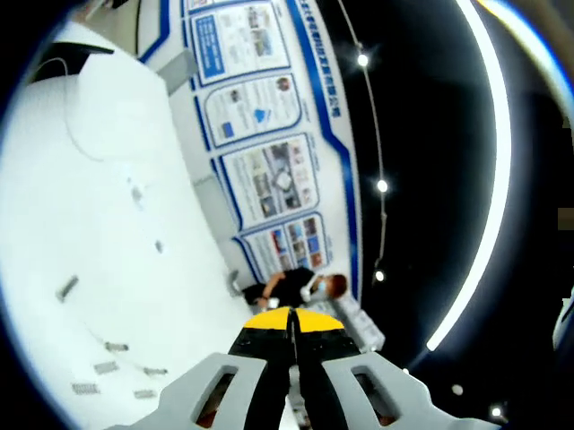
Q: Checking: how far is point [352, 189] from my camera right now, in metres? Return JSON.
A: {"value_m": 2.56}
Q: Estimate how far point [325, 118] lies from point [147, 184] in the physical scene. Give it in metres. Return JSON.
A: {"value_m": 2.13}
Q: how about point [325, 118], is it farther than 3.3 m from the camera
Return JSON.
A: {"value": false}
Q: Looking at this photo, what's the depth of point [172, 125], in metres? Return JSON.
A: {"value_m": 0.77}
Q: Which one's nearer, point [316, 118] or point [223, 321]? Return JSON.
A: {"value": "point [223, 321]"}
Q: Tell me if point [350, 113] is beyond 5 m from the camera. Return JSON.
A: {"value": false}
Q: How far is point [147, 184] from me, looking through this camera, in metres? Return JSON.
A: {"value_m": 0.48}
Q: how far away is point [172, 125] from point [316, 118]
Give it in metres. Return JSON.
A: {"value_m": 1.72}
